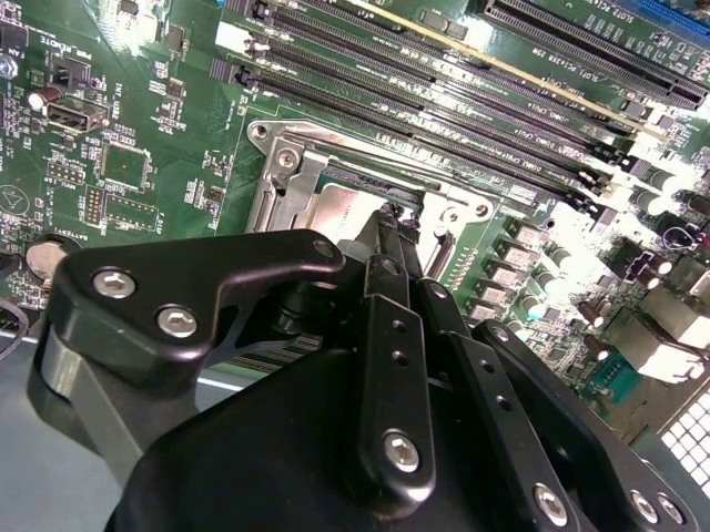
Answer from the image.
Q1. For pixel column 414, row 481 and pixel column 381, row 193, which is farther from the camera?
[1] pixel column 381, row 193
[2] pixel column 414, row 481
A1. 1

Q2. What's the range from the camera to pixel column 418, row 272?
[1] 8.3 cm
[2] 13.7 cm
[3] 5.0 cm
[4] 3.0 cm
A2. 2

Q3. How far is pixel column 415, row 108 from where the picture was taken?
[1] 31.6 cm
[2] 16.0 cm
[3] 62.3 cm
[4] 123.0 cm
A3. 2

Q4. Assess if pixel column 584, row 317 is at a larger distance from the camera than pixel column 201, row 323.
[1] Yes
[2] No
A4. 1

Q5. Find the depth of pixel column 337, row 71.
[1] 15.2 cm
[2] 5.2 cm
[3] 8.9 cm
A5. 1

